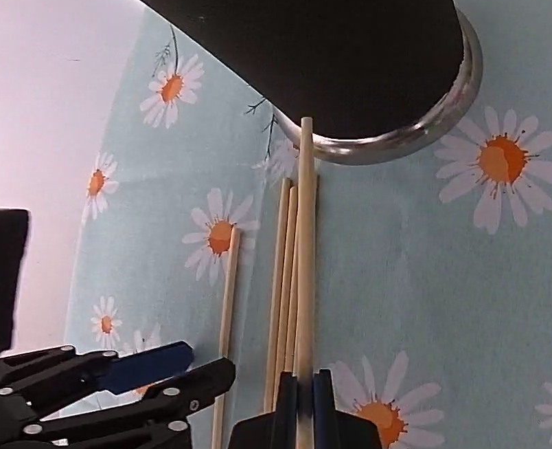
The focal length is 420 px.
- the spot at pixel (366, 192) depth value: 8 in.
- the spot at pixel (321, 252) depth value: 8 in.
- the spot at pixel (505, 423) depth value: 6 in.
